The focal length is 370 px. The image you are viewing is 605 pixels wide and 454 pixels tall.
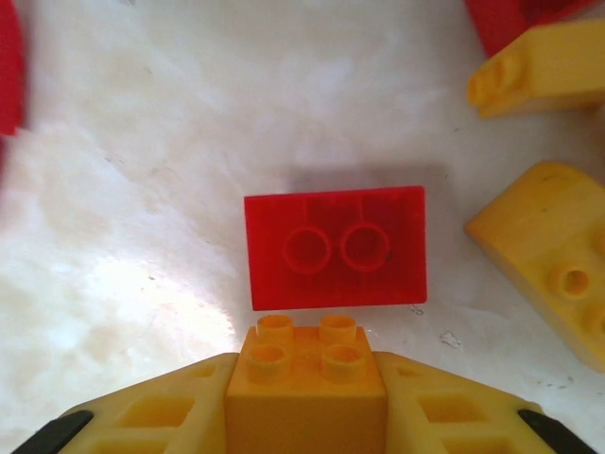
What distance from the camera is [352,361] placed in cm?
8.1

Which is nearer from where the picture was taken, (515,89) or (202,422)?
(202,422)

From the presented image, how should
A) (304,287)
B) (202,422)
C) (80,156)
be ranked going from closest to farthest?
(202,422) → (304,287) → (80,156)

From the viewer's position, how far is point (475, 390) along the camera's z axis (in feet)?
0.23

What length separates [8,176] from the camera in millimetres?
125

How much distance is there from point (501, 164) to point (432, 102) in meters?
0.03

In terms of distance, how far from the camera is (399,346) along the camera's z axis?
126 mm

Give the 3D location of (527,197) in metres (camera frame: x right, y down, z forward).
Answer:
(0.067, -0.010, 0.110)

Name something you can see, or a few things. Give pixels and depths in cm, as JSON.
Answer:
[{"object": "red lego", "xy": [334, 247], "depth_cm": 10.2}, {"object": "yellow four-stud lego", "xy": [304, 374], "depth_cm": 7.8}]

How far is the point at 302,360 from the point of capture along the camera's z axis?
0.08 meters

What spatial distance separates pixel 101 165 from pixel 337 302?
9.0cm

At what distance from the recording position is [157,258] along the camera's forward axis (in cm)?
12.6

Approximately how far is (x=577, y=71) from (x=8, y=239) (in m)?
0.17

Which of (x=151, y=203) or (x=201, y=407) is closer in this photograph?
(x=201, y=407)

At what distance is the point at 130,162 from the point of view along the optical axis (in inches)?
4.83

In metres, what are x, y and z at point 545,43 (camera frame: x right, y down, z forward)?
(0.056, -0.043, 0.084)

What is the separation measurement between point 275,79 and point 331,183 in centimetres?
3.7

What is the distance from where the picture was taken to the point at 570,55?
8.4cm
